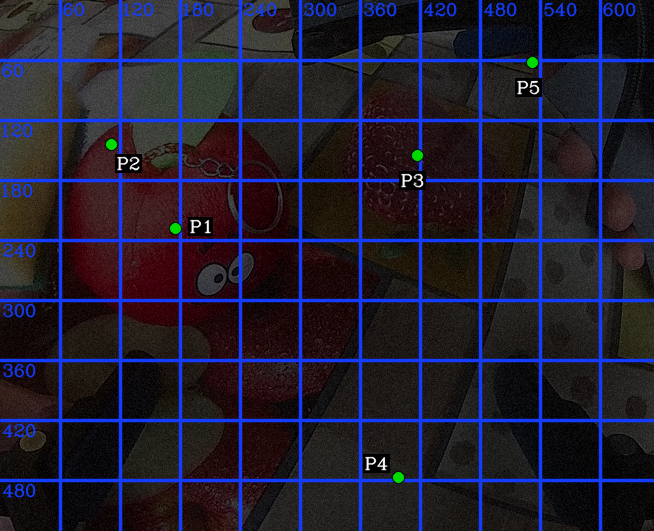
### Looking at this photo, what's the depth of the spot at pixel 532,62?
Approximately 19.8 cm.

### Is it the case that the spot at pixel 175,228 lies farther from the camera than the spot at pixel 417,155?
No.

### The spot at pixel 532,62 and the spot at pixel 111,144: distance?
Approximately 22.8 cm.

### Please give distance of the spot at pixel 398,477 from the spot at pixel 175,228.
Approximately 8.6 cm.

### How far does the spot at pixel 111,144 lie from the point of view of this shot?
Approximately 9.5 cm.

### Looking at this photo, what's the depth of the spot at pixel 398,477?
Approximately 9.8 cm.

